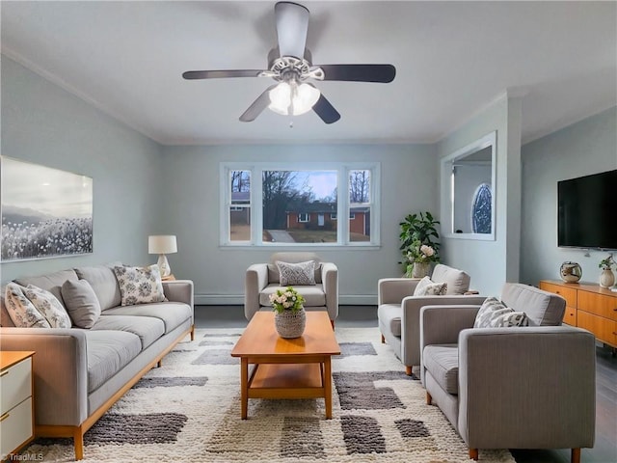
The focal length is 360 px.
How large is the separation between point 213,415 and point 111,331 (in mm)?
993

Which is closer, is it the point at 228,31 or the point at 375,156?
the point at 228,31

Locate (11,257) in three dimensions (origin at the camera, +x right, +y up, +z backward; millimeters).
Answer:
(-2276, -196, -2734)

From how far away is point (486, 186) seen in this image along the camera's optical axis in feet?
18.6

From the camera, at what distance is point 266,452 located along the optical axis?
195 centimetres

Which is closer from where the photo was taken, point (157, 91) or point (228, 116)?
point (157, 91)

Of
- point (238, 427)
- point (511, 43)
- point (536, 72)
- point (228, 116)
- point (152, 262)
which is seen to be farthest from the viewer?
point (152, 262)

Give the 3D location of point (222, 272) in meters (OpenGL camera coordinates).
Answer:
(-1.39, -0.66, -5.77)

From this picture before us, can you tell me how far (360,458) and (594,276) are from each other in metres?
3.91

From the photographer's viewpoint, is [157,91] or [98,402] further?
[157,91]

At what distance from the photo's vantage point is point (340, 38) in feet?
8.48

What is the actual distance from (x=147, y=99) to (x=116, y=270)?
1819 millimetres

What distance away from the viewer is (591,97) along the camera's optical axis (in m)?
3.79

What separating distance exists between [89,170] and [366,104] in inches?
120

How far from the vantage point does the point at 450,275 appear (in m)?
3.25

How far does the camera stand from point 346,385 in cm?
275

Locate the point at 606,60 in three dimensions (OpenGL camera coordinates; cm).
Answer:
(244, 140, -293)

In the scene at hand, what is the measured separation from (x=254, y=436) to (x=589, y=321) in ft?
11.5

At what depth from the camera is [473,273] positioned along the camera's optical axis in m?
4.39

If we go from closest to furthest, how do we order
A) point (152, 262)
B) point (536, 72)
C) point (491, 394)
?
point (491, 394)
point (536, 72)
point (152, 262)

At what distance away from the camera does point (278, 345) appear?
8.05 feet

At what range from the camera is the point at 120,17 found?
2311mm

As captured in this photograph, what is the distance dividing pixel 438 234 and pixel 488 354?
394 centimetres
